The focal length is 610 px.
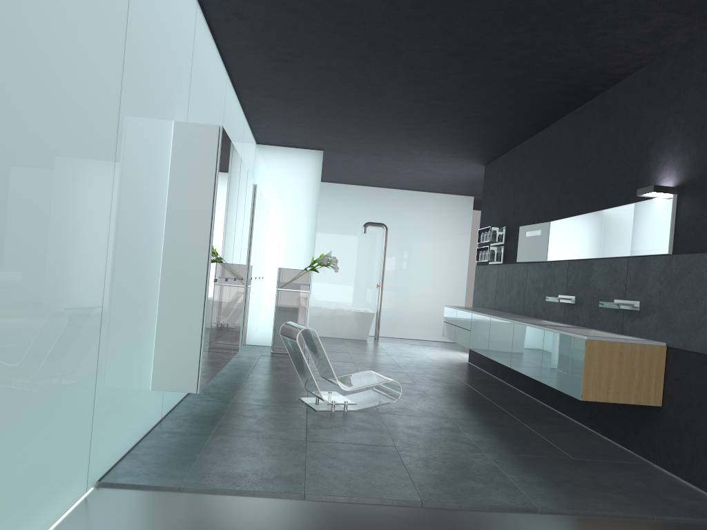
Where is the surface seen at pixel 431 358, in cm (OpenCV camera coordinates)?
(150, 155, 1186)

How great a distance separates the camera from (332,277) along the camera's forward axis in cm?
1542

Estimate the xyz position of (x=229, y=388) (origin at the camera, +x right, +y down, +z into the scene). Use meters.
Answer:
(-1.45, 1.29, 7.17)

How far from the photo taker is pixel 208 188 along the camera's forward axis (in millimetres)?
5032

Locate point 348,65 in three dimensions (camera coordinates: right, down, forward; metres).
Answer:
(-0.06, -2.39, 6.87)

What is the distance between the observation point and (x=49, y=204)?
9.24ft

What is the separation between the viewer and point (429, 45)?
6.10 metres

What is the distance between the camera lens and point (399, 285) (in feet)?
51.0

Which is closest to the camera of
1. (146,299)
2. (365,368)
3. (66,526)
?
(66,526)

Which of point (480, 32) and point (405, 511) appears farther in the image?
point (480, 32)

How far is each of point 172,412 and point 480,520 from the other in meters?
3.22

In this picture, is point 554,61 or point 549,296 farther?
point 549,296

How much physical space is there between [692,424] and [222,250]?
167 inches

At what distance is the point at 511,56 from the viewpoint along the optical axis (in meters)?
6.20

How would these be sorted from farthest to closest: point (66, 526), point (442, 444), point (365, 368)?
1. point (365, 368)
2. point (442, 444)
3. point (66, 526)

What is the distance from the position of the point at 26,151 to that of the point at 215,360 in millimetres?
3459

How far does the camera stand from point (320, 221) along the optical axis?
1539cm

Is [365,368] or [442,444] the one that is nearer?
[442,444]

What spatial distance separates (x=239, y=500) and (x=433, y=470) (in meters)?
1.58

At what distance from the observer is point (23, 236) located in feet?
8.51

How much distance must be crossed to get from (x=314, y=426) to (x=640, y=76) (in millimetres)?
4773

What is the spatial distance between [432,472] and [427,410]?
7.41 feet

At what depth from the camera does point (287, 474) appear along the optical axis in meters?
4.30
